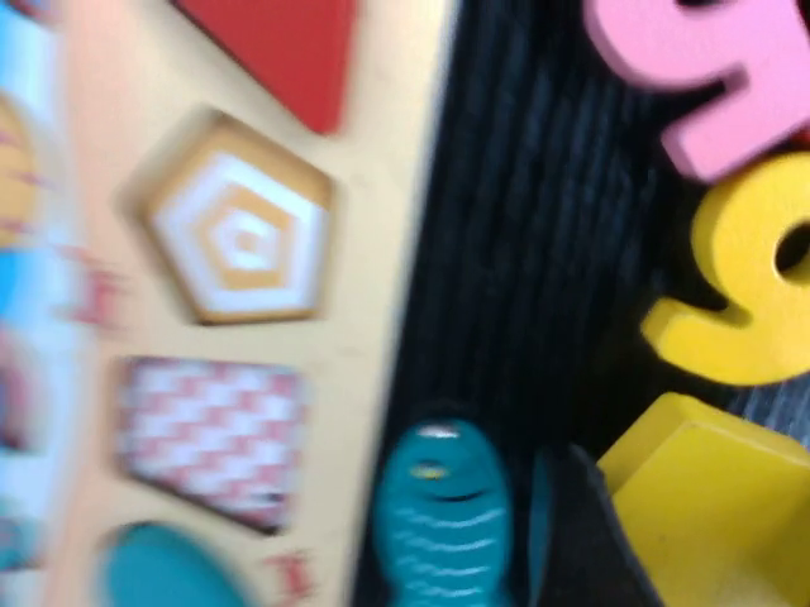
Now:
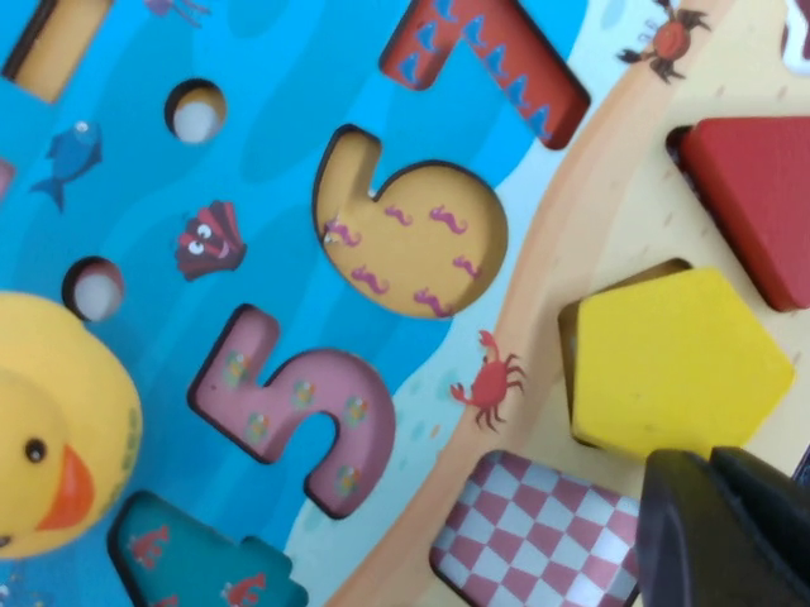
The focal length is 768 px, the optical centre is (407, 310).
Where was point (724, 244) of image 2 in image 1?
[254, 78]
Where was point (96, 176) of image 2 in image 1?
out of view
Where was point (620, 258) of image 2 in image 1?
[161, 128]
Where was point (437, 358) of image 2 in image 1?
[35, 287]
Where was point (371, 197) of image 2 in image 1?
out of view
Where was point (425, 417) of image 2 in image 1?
[50, 345]
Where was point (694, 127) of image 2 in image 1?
out of view
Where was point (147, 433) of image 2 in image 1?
out of view
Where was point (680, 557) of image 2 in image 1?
on the gripper
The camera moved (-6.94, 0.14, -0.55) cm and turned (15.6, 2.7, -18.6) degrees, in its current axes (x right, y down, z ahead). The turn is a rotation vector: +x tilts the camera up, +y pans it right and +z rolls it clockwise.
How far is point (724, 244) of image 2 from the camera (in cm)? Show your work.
Same point in image 1: (254, 78)
Lens distortion: small
Without the rotation = (254, 78) rotated by (-15.6, -2.7, 18.6) degrees = (271, 249)
Parallax in x = 271 - 724 = -453 px
Pixels from centre = 271 - 407 = -136 px
Depth = (focal length · move right - pixels from centre · move ahead) / parallax = (768 · (-6.94) - (-136) · (-0.55)) / (-453) = (-5329.92 - 74.8) / (-453) = -5404.72 / (-453) = 11.9 cm
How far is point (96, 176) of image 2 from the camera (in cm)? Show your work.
Same point in image 1: out of view, so can't triangulate
Depth by eye ≈ 13.1 cm
